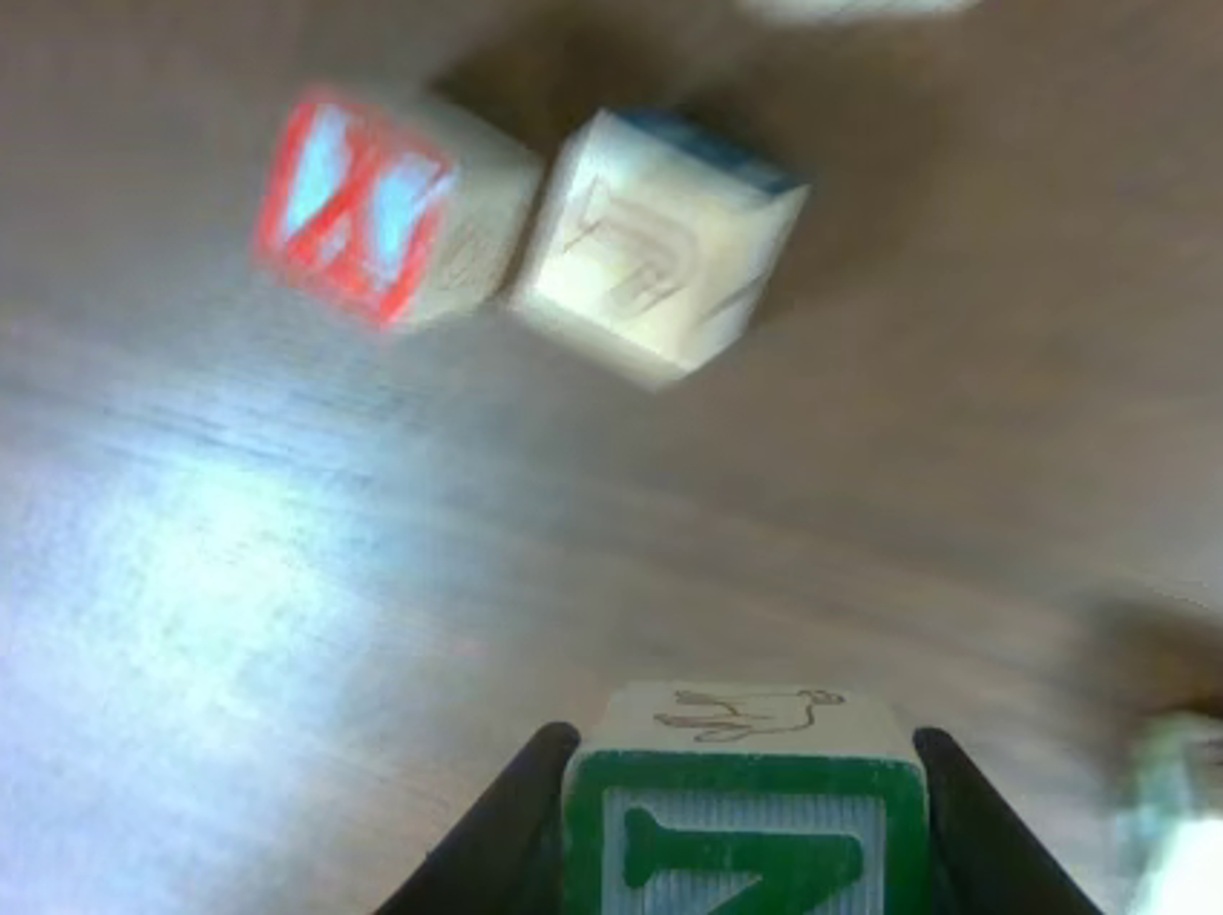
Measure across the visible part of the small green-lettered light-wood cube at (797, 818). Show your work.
Actual span ~ 2.8 cm
Edge pixels: (565, 818), (925, 818)
Apparent span = 925 - 565 = 360 px
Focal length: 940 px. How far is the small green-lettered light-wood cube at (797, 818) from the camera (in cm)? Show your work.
Distance = focal length * actual span / apparent span = 940 * 2.8 / 360 = 7.3 cm
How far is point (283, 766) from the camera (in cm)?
24.1
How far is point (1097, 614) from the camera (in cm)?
17.3
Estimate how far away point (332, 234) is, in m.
0.155
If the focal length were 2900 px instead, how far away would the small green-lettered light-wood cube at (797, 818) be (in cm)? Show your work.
Distance = focal length * actual span / apparent span = 2900 * 2.8 / 360 = 22.6 cm
